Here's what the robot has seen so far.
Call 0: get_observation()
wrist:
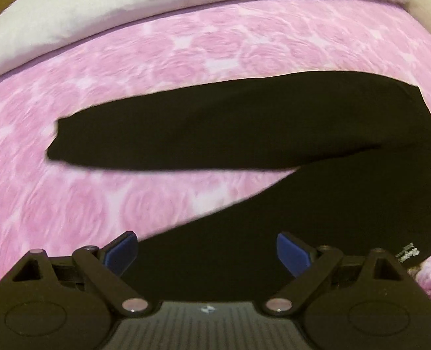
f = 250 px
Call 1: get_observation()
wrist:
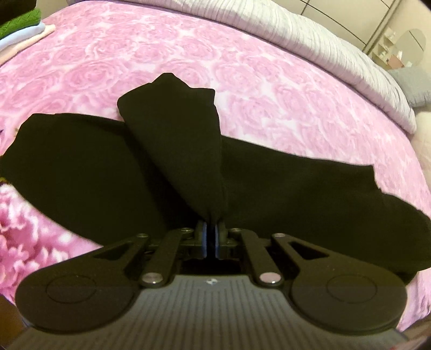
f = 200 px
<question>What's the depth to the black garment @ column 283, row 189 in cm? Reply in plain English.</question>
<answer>From the viewpoint of this photo, the black garment @ column 283, row 189 is 24.8 cm away.</answer>
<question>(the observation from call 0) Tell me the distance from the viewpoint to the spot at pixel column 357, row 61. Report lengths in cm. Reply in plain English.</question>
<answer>Looking through the camera, the spot at pixel column 357, row 61 is about 52.2 cm away.</answer>
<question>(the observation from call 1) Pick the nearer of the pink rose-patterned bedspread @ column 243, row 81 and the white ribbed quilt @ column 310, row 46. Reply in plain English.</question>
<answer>Of the pink rose-patterned bedspread @ column 243, row 81 and the white ribbed quilt @ column 310, row 46, the camera is closer to the pink rose-patterned bedspread.</answer>
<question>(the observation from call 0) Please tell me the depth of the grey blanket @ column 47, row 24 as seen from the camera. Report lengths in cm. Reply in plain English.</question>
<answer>The camera sees the grey blanket @ column 47, row 24 at a depth of 54.3 cm.</answer>
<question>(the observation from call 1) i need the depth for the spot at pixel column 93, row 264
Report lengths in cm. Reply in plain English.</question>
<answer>The spot at pixel column 93, row 264 has a depth from the camera of 6.1 cm.</answer>
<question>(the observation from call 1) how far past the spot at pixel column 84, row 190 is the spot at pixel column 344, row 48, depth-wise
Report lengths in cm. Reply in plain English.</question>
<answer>Seen from the camera, the spot at pixel column 344, row 48 lies further off than the spot at pixel column 84, row 190 by about 45.9 cm.</answer>
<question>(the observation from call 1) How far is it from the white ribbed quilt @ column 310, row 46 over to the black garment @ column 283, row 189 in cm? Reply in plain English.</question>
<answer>distance from the white ribbed quilt @ column 310, row 46 to the black garment @ column 283, row 189 is roughly 72.3 cm</answer>
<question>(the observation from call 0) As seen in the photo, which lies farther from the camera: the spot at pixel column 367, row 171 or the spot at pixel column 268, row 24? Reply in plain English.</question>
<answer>Of the spot at pixel column 367, row 171 and the spot at pixel column 268, row 24, the one with the larger depth is the spot at pixel column 268, row 24.</answer>
